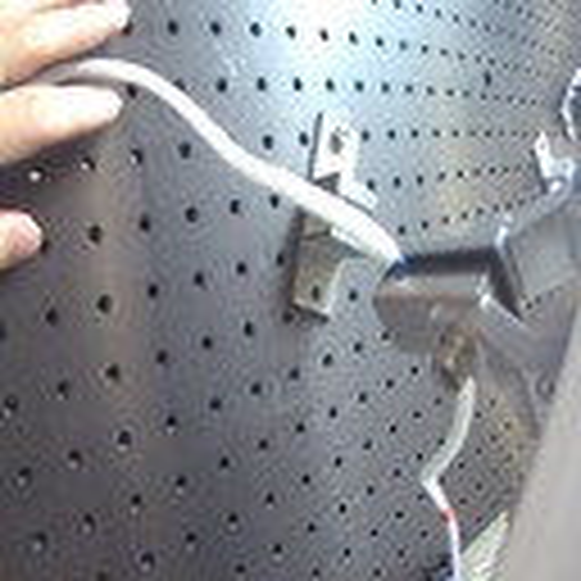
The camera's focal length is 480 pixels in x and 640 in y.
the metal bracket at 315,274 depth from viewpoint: 270 millimeters
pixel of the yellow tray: yellow tray not found
